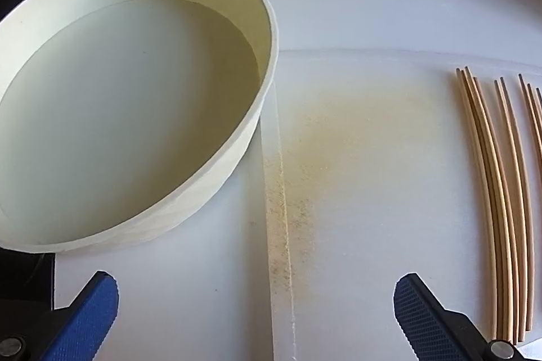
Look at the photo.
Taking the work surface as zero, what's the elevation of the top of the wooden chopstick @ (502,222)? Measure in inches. 0.8
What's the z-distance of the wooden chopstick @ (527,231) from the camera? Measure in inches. 8.4
